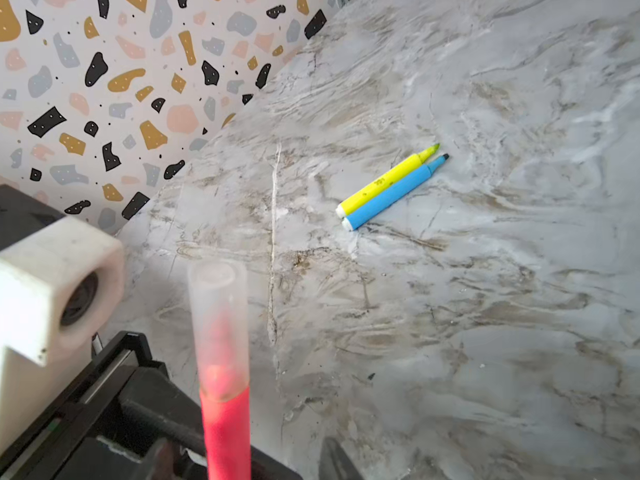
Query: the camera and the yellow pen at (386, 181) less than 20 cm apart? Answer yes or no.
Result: No.
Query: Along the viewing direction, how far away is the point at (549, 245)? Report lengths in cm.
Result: 32.1 cm.
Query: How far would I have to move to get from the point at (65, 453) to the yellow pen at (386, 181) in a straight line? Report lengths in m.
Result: 0.353 m.
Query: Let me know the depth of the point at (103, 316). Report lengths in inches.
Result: 4.2 in.
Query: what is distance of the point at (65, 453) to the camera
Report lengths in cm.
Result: 10.2 cm.
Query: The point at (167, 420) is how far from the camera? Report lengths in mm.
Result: 125 mm.
